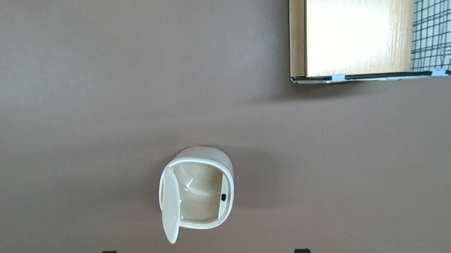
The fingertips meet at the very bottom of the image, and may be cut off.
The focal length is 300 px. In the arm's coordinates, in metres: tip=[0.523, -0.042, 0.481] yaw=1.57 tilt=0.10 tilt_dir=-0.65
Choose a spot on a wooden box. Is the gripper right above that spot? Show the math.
Wooden box: at (359, 18)
Spot straight below the gripper: (238, 123)
Error right in the image ~ 0.192 m
Error up in the image ~ 0.177 m
Image right, in the arm's axes = (cos(yaw), sin(yaw)) = (cos(1.57), sin(1.57)) = (0.001, 1.000)
Image up, in the arm's axes = (-sin(yaw), cos(yaw)) = (-1.000, 0.001)
Move = error right * image right + error up * image up = 0.192 * (0.001, 1.000) + 0.177 * (-1.000, 0.001) = (-0.177, 0.192) m
Target = tip + move = (0.523, -0.042) + (-0.177, 0.192) = (0.346, 0.150) m
Distance to move = sqrt((-0.177)**2 + 0.192**2) = 0.261 m
Lined up (within 0.02 m)? 0.261 >= 0.02, so no
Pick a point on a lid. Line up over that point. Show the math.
Lid: at (168, 208)
Spot straight below the gripper: (238, 123)
Error right in the image ~ -0.124 m
Error up in the image ~ -0.137 m
Image right, in the arm's axes = (cos(yaw), sin(yaw)) = (cos(1.57), sin(1.57)) = (0.001, 1.000)
Image up, in the arm's axes = (-sin(yaw), cos(yaw)) = (-1.000, 0.001)
Move = error right * image right + error up * image up = -0.124 * (0.001, 1.000) + (-0.137) * (-1.000, 0.001) = (0.137, -0.124) m
Target = tip + move = (0.523, -0.042) + (0.137, -0.124) = (0.660, -0.166) m
Distance to move = sqrt(0.137**2 + (-0.124)**2) = 0.185 m
Lined up before the move (within 0.02 m)? 0.185 >= 0.02, so no
